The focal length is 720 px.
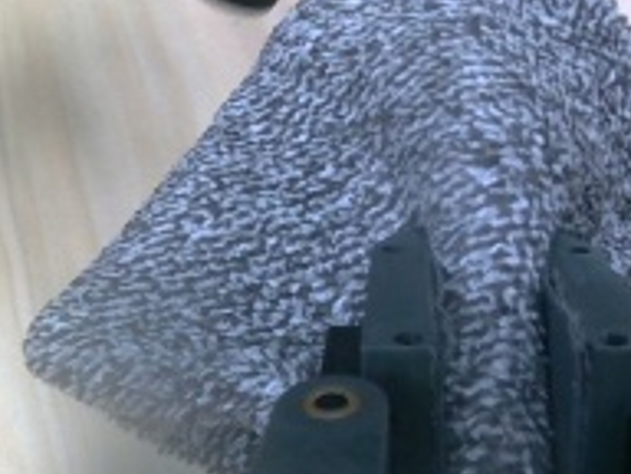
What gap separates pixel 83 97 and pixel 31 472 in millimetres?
129

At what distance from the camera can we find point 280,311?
10.1 centimetres

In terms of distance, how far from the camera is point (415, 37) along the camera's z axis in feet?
0.380

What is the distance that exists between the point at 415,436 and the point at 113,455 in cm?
13.7

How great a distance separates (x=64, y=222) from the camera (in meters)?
0.234

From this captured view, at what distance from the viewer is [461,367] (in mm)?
85

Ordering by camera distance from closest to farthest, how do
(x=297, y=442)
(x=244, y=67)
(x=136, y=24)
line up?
(x=297, y=442)
(x=244, y=67)
(x=136, y=24)

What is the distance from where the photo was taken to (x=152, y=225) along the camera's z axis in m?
0.116

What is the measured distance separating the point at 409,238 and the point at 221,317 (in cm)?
2.8

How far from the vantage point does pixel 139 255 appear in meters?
0.113

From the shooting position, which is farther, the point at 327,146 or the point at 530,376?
the point at 327,146

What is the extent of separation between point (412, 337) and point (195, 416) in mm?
38

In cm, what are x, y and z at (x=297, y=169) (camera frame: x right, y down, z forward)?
(-0.2, -1.1, 11.6)

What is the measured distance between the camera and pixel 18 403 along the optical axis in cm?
20.3

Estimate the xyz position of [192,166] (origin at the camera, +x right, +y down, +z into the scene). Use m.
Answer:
(-0.020, -0.012, 0.121)

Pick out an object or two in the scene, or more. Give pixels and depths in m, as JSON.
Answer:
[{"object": "grey terry cloth", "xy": [445, 133], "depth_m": 0.102}]

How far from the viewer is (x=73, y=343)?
4.08 inches
